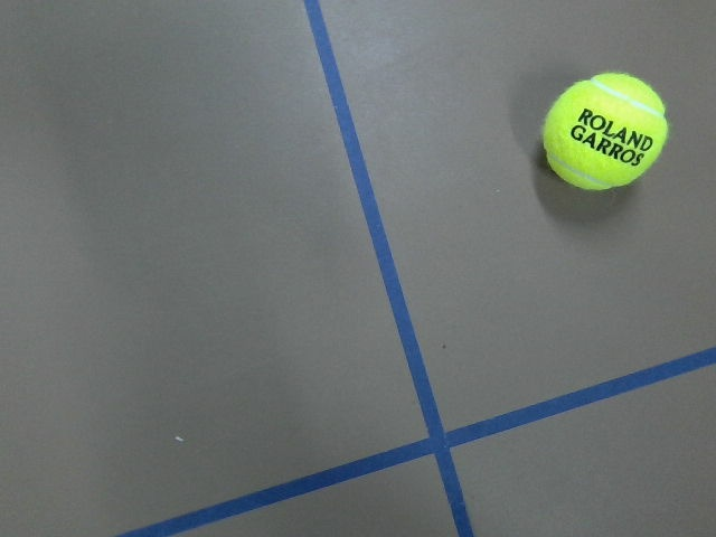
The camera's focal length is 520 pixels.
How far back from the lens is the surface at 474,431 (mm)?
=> 335 mm.
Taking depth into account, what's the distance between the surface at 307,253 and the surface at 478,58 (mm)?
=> 181 mm.
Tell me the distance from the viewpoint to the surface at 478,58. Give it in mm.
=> 361 mm.
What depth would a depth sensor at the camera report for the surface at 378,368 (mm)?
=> 340 mm.
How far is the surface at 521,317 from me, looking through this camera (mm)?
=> 342 mm.
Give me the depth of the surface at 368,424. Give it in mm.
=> 336 mm.
